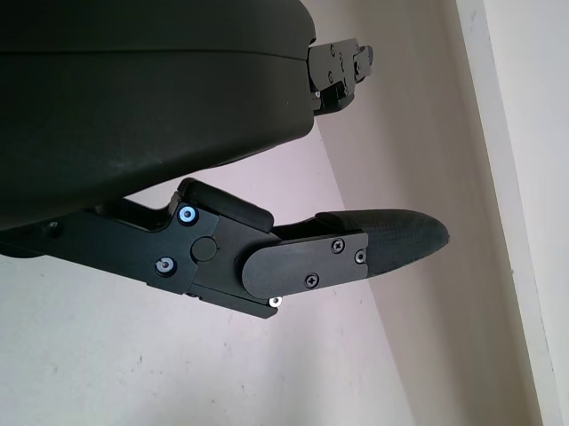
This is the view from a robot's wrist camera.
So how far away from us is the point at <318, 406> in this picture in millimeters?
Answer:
328 millimetres
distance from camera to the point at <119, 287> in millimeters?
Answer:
171 millimetres
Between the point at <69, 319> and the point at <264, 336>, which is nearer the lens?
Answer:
the point at <69, 319>
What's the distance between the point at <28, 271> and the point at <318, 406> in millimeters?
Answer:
284 millimetres
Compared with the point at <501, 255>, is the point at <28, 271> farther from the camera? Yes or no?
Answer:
no
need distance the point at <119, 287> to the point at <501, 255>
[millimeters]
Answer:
558 millimetres
